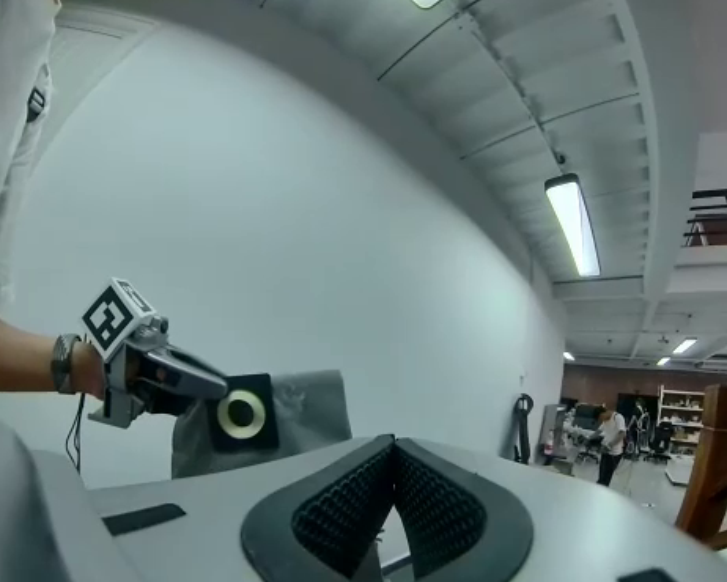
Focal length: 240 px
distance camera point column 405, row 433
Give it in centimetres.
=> 94.6cm
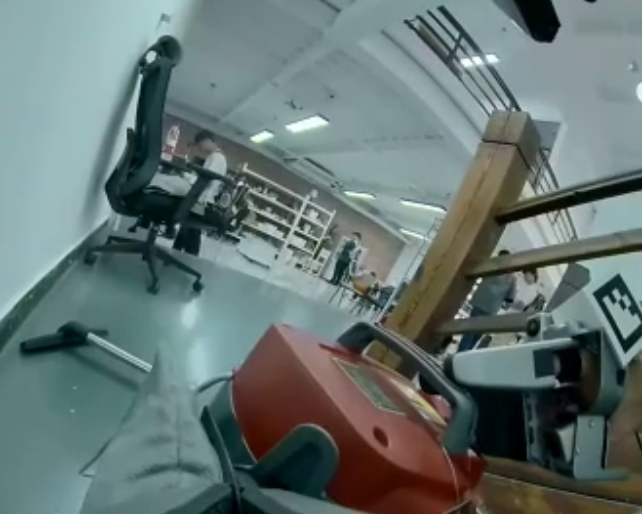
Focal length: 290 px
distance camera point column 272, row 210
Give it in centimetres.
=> 543.3cm
